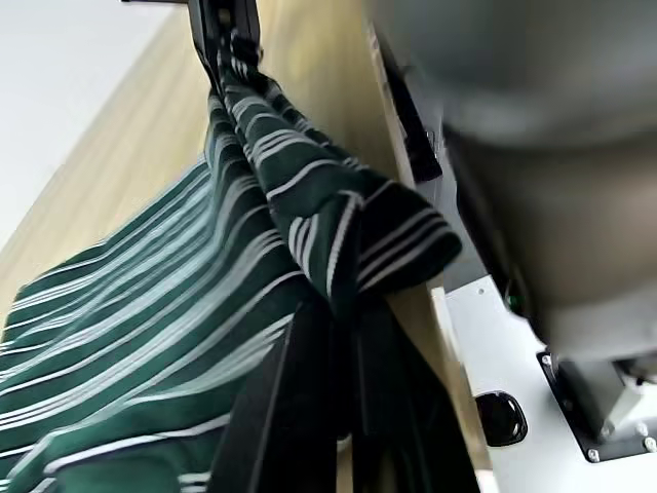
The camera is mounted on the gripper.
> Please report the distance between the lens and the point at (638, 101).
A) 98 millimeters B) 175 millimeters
A)
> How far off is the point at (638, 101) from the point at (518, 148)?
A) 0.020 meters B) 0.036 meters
B)
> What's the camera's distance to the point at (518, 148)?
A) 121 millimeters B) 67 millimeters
A)
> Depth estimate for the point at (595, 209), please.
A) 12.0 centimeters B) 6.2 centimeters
A)
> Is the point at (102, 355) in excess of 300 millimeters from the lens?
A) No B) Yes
A)
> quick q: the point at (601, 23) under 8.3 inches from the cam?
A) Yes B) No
A)
